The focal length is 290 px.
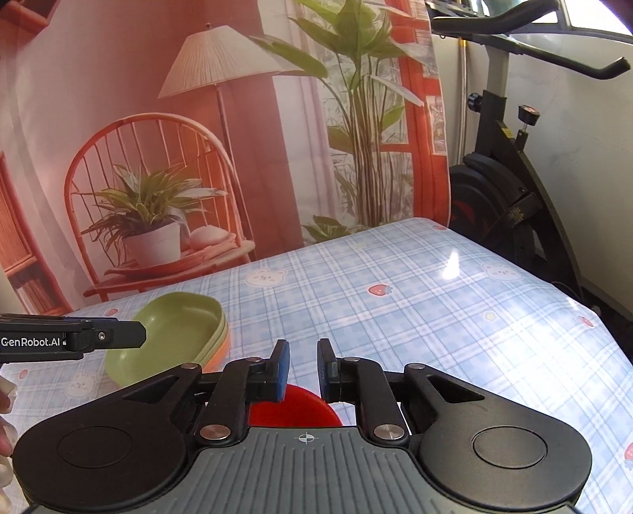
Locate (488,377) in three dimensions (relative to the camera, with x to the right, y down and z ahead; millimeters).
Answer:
(180, 99, 234)

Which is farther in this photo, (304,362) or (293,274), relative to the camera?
(293,274)

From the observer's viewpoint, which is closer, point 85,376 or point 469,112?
point 85,376

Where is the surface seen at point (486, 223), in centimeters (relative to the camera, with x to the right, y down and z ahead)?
(49.9, -14.2, 68.8)

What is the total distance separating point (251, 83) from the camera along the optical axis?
48.5 cm

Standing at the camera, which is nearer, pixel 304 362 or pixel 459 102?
pixel 304 362

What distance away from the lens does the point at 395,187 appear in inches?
25.98

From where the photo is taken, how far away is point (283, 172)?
0.606 m

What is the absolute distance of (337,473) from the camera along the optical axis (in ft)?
0.148

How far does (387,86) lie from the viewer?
0.533 meters

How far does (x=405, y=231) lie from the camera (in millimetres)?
512

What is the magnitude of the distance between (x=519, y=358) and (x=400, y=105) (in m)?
0.567

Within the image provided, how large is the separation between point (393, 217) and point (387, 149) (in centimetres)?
17.3

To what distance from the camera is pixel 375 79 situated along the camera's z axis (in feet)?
1.706

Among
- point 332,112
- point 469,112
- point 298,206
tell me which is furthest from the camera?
point 469,112

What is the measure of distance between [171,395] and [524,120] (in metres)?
0.753

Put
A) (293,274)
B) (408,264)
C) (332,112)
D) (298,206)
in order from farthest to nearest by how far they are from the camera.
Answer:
1. (298,206)
2. (332,112)
3. (293,274)
4. (408,264)

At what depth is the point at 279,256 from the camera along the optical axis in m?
0.525

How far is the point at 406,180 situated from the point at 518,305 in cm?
44.3

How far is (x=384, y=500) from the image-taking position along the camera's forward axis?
37 mm

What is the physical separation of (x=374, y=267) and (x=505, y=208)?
1.507 ft

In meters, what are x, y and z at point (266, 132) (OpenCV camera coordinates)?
(-0.073, -0.292, 0.549)

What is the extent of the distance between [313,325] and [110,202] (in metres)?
0.520
